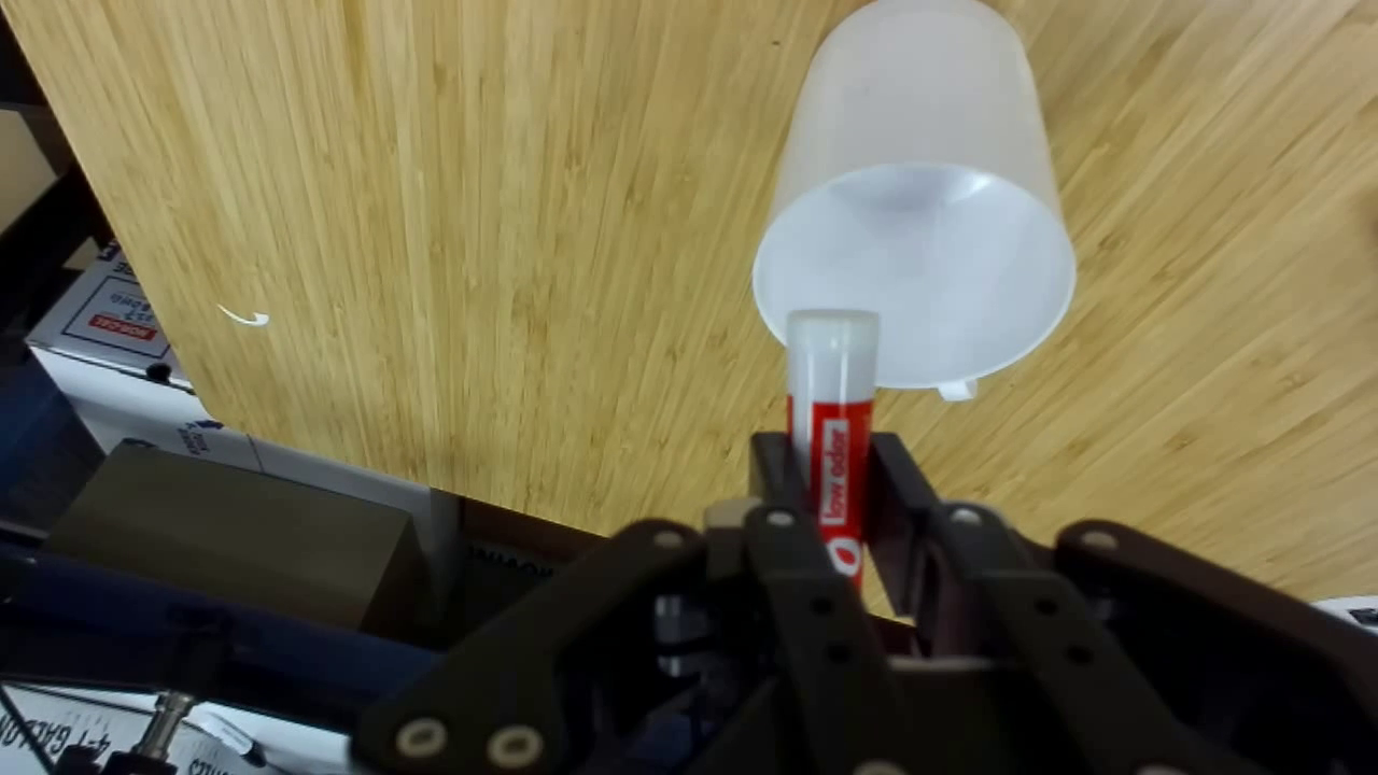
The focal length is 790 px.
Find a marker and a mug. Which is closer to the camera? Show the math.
Marker: pixel (833, 431), depth ≈ 15.6 cm
Mug: pixel (914, 108), depth ≈ 18.1 cm
Depths: 15.6 < 18.1
Closer: marker
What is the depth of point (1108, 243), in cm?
27.1
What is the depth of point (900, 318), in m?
0.222
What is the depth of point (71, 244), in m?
0.957
